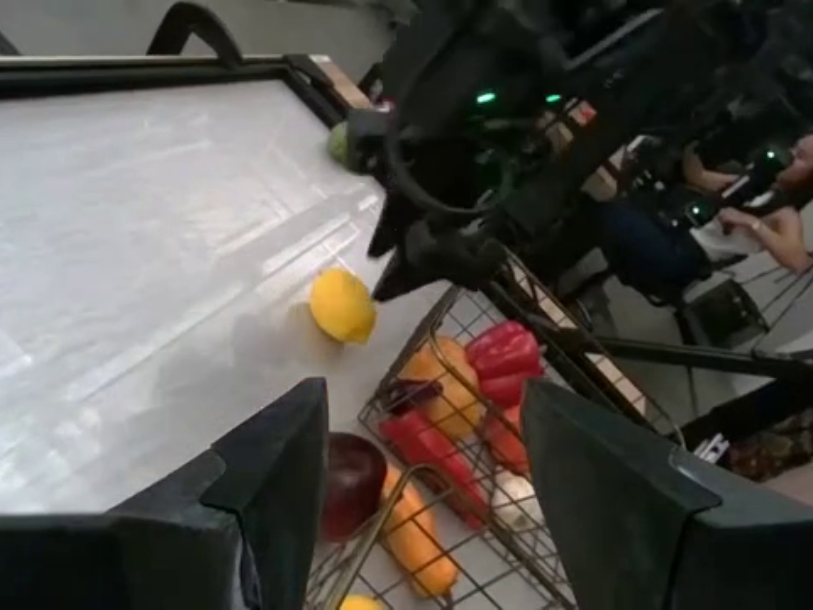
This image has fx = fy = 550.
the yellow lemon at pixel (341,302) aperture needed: 7 cm
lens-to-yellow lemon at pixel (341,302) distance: 47 cm
